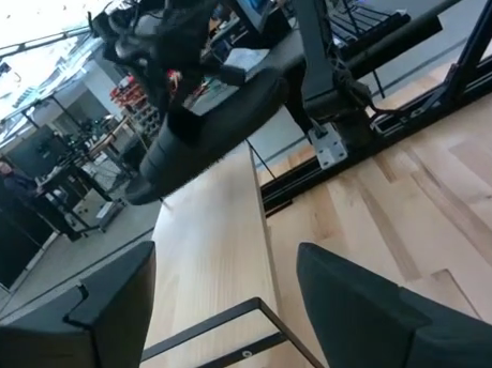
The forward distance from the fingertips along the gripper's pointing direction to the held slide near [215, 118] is 33.7 cm.
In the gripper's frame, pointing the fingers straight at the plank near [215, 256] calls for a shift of 1.1 cm right and 14.3 cm down.
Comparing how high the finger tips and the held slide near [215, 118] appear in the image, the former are lower.
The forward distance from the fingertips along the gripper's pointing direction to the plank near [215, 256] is 25.1 cm.
